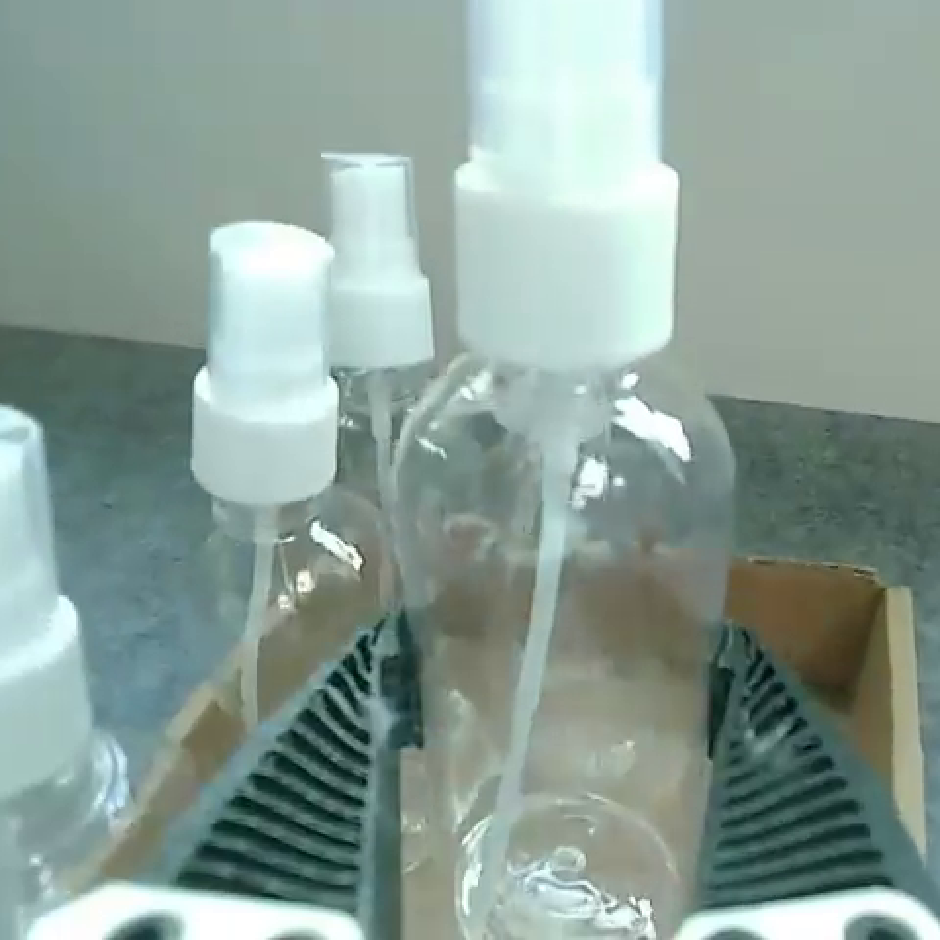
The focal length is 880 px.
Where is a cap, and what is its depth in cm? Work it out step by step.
Location: (378, 284)
Edge pixels: (375, 156), (381, 367)
Size in pixels = sqrt((381 - 375)^2 + (367 - 156)^2) = 211 px
Actual size ≈ 4.0 cm
Depth = focal length * actual size / size in pixels = 880 * 4.0 / 211 = 16.7 cm
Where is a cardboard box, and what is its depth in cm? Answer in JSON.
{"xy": [827, 617], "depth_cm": 22.5}
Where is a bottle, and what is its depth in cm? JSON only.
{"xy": [38, 778], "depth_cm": 10.1}
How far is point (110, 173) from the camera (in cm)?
39.7
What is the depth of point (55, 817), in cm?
10.8
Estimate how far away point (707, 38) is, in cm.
30.5
